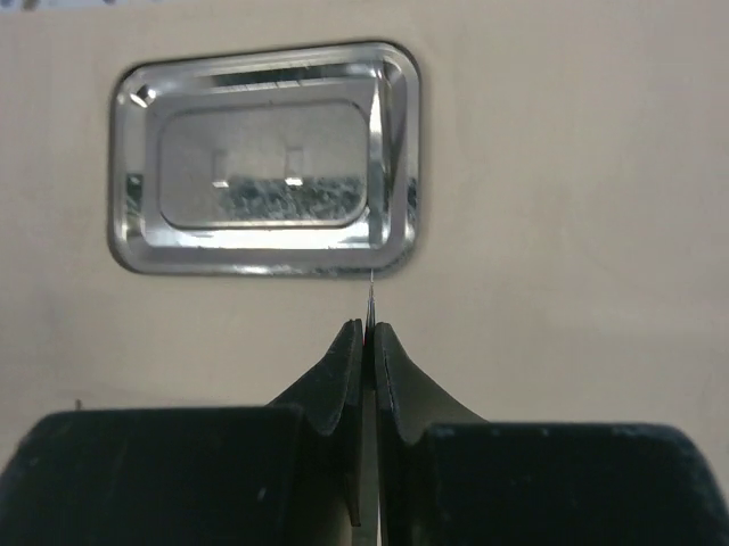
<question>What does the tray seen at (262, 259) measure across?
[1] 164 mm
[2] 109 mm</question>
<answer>1</answer>
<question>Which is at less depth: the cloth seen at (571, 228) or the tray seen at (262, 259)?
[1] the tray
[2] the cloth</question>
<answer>2</answer>
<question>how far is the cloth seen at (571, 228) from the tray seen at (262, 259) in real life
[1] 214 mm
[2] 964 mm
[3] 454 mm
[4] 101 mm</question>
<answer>1</answer>
